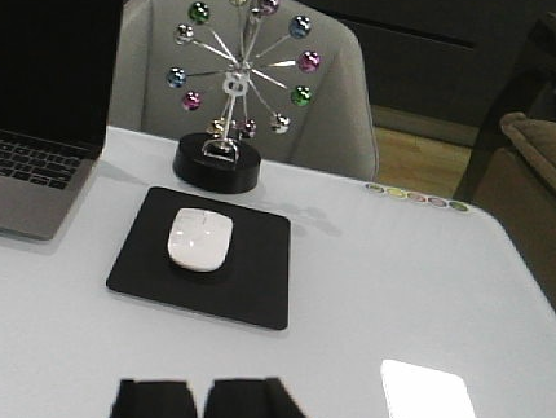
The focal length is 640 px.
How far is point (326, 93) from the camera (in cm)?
94.2
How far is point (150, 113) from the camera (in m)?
0.99
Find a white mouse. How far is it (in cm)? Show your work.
Location: (201, 232)
Opposite edges: (169, 232), (228, 247)
Apparent size = √((228 − 169)² + (247 − 232)²) = 61 px
True size ≈ 5.8 cm
Depth = focal length × true size ÷ apparent size = 640 × 5.8 ÷ 61 = 60.9 cm
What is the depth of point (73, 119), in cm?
75.4
